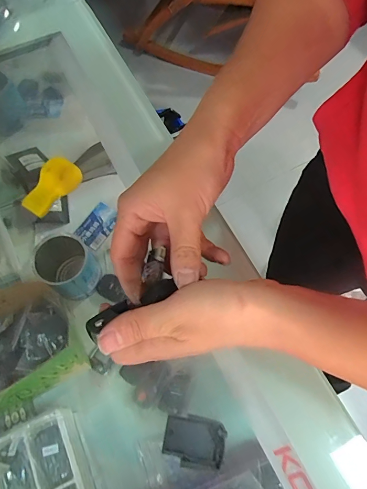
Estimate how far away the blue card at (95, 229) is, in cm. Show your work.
Edges: (112, 208), (83, 243)
True size ≈ 8.0 cm
Size in pixels = √((112 − 83)² + (243 − 208)²) = 45 px
Focal length ≈ 340 px
Distance = focal length × true size ÷ size in pixels = 340 × 8.0 ÷ 45 = 60.4 cm
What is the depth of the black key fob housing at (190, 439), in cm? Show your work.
Edges: (162, 443), (225, 443)
True size ≈ 4.3 cm
Size in pixels = 225 − 162 = 63 px
Distance = focal length × true size ÷ size in pixels = 340 × 4.3 ÷ 63 = 23.2 cm
